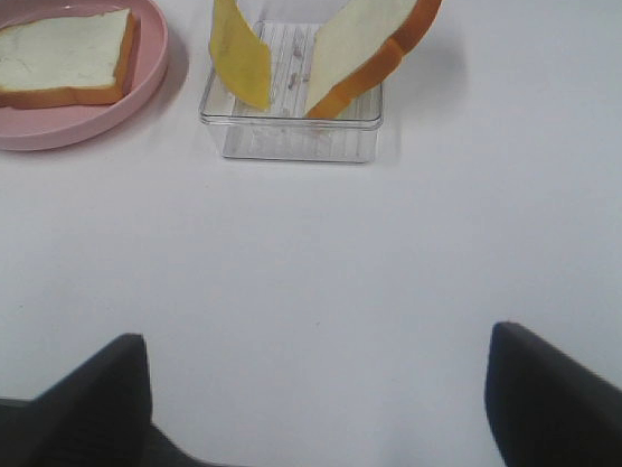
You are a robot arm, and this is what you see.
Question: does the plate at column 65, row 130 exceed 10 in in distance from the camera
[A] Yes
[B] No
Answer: A

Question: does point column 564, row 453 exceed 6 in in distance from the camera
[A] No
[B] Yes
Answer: A

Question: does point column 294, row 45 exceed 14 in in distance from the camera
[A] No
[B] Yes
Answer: B

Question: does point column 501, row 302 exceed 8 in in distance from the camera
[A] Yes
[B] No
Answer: A

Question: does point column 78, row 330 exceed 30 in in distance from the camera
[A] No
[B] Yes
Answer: A

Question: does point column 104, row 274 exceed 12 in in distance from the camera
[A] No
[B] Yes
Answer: B

